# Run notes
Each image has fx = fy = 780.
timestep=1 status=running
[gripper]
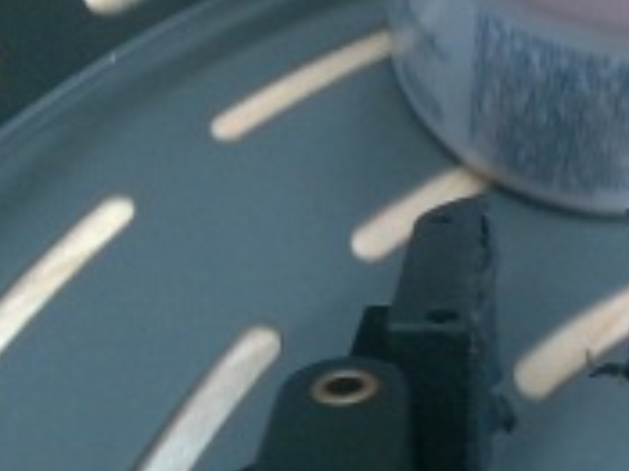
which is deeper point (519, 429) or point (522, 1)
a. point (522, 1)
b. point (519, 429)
b
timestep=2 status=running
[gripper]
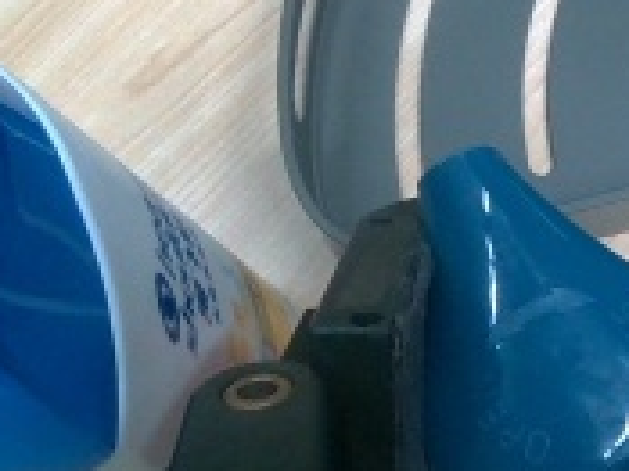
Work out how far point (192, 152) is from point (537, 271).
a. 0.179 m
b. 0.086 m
a
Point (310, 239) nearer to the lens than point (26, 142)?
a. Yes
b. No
b
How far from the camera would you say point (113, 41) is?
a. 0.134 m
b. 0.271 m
b
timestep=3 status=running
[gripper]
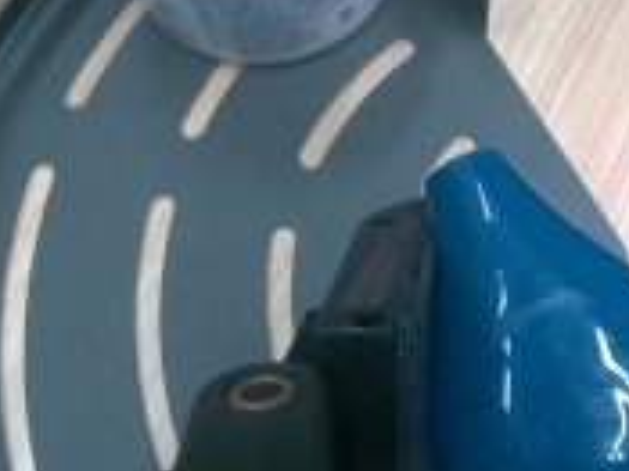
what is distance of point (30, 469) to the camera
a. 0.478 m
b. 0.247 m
b
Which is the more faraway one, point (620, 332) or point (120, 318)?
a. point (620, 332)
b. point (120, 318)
b
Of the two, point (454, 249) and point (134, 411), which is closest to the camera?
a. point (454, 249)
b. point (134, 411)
a
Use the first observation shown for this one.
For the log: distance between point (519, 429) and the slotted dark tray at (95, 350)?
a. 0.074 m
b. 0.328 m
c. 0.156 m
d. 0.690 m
a
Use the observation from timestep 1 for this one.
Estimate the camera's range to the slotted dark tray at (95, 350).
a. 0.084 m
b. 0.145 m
b
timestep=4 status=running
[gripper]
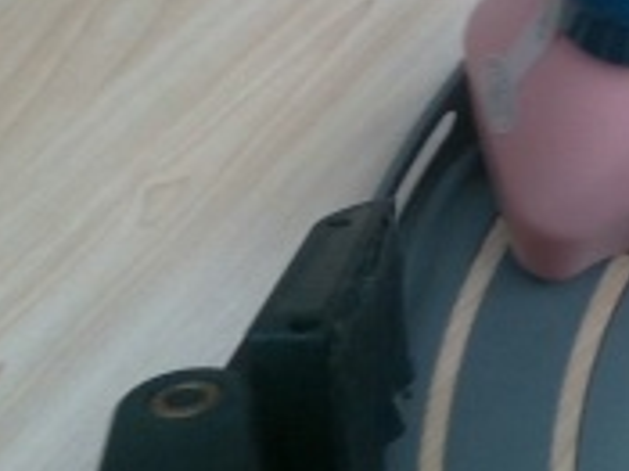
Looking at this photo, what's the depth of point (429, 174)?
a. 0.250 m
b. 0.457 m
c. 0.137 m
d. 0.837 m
a
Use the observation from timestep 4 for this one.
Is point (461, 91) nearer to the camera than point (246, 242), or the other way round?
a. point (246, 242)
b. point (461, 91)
b
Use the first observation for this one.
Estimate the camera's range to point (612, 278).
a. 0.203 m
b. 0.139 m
b
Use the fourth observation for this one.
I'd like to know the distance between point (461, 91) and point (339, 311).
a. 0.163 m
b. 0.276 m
a
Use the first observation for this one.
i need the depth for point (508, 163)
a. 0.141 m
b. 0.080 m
a
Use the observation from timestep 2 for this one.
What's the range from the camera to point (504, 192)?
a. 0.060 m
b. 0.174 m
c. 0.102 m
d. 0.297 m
c
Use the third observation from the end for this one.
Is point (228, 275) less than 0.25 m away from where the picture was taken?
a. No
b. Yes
b
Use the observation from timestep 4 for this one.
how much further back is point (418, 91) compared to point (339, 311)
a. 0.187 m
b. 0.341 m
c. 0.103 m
a
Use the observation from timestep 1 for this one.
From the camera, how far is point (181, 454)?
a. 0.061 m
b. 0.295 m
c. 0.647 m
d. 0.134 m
d
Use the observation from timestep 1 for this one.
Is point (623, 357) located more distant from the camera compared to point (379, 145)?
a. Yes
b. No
b
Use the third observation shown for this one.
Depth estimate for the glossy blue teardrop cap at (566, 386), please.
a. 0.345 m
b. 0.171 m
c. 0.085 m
c
